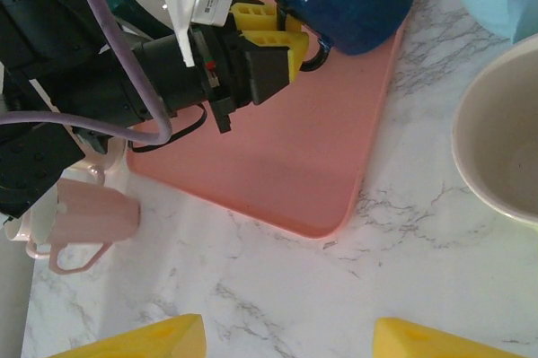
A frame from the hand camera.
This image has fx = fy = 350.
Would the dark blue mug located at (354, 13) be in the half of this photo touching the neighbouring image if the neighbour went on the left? no
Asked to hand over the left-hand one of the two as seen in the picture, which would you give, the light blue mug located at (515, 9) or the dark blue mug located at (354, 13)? the dark blue mug
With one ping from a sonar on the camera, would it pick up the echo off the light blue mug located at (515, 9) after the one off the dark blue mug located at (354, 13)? no
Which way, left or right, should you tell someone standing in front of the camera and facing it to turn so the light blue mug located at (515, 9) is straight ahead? left
